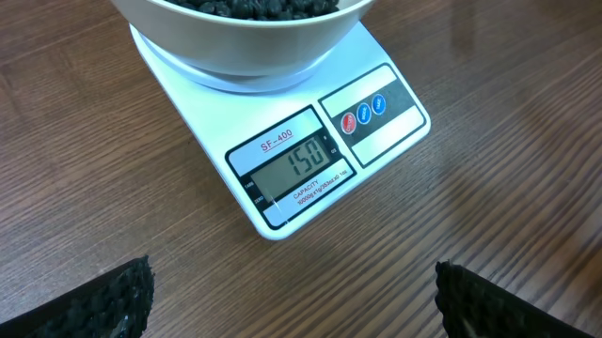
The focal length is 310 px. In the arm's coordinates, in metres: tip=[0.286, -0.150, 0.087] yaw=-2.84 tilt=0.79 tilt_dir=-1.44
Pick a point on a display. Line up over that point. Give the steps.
Display: pixel (302, 161)
Spot straight below the gripper: (273, 274)
Gap right in the picture ≈ 0.015 m
Gap up in the picture ≈ 0.070 m
Picture right, in the arm's axes = (cos(yaw), sin(yaw)) = (cos(-2.84), sin(-2.84)) = (-0.955, -0.297)
Picture up, in the arm's axes = (-sin(yaw), cos(yaw)) = (0.297, -0.955)
Move = gap right × picture right + gap up × picture up = 0.015 × (-0.955, -0.297) + 0.070 × (0.297, -0.955) = (0.006, -0.071) m
Target = tip + move = (0.286, -0.150) + (0.006, -0.071) = (0.292, -0.221) m
Length of the move = √(0.006² + (-0.071)²) = 0.071 m
Lined up already (within 0.02 m)? 0.071 ≥ 0.02, so no
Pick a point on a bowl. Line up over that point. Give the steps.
Bowl: pixel (237, 47)
Spot straight below the gripper: (273, 274)
Gap right in the picture ≈ -0.026 m
Gap up in the picture ≈ 0.094 m
Picture right, in the arm's axes = (cos(yaw), sin(yaw)) = (cos(-2.84), sin(-2.84)) = (-0.955, -0.297)
Picture up, in the arm's axes = (-sin(yaw), cos(yaw)) = (0.297, -0.955)
Move = gap right × picture right + gap up × picture up = -0.026 × (-0.955, -0.297) + 0.094 × (0.297, -0.955) = (0.053, -0.082) m
Target = tip + move = (0.286, -0.150) + (0.053, -0.082) = (0.339, -0.232) m
Length of the move = √(0.053² + (-0.082)²) = 0.098 m
Lined up already (within 0.02 m)? 0.098 ≥ 0.02, so no
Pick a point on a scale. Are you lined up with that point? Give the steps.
Scale: pixel (299, 131)
Spot straight below the gripper: (273, 274)
Gap right in the picture ≈ 0.013 m
Gap up in the picture ≈ 0.088 m
Picture right, in the arm's axes = (cos(yaw), sin(yaw)) = (cos(-2.84), sin(-2.84)) = (-0.955, -0.297)
Picture up, in the arm's axes = (-sin(yaw), cos(yaw)) = (0.297, -0.955)
Move = gap right × picture right + gap up × picture up = 0.013 × (-0.955, -0.297) + 0.088 × (0.297, -0.955) = (0.014, -0.088) m
Target = tip + move = (0.286, -0.150) + (0.014, -0.088) = (0.300, -0.238) m
Length of the move = √(0.014² + (-0.088)²) = 0.089 m
Lined up (within 0.02 m)? 0.089 ≥ 0.02, so no
